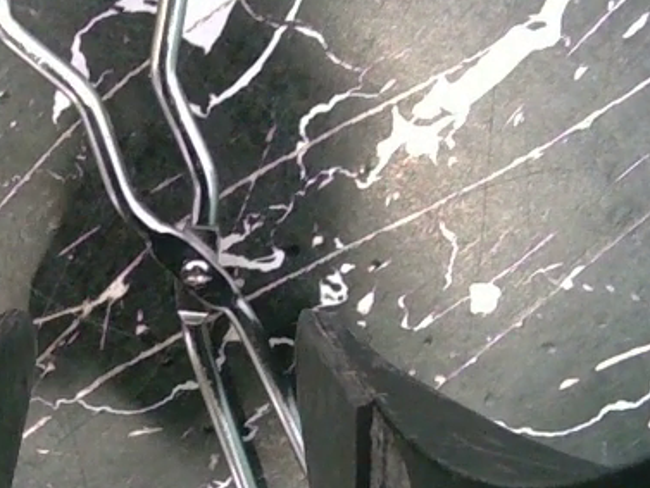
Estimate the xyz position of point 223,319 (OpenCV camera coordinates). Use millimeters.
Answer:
(-21, 16, 153)

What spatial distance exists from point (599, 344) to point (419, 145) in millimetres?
56

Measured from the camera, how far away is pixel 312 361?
0.127 meters

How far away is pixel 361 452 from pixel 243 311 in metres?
0.064

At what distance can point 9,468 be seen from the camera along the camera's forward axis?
122mm

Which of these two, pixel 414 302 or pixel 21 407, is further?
pixel 414 302

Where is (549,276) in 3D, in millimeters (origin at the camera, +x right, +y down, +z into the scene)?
(43, 6, 157)

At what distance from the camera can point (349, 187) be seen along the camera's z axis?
0.147 metres

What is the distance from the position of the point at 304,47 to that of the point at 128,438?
0.090 meters

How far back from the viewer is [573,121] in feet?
0.486

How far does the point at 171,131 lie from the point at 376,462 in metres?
0.080

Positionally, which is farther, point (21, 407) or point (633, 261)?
point (633, 261)

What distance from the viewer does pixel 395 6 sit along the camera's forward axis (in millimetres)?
139

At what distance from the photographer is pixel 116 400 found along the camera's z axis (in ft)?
0.511

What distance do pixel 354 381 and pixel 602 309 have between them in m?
0.075

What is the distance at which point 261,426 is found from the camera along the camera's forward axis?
0.526 feet

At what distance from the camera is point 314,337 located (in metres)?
0.129

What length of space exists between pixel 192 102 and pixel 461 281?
64mm

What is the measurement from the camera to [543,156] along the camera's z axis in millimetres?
149

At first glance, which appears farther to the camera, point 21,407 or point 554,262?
point 554,262

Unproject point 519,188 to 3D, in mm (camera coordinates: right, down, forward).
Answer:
(36, -11, 151)
